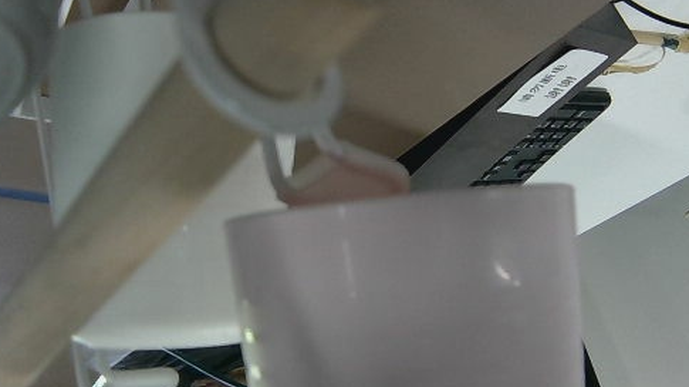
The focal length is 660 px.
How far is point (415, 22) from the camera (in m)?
0.346
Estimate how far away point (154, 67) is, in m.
0.165
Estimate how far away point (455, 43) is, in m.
0.372
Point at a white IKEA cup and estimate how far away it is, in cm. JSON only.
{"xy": [411, 322], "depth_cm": 10.8}
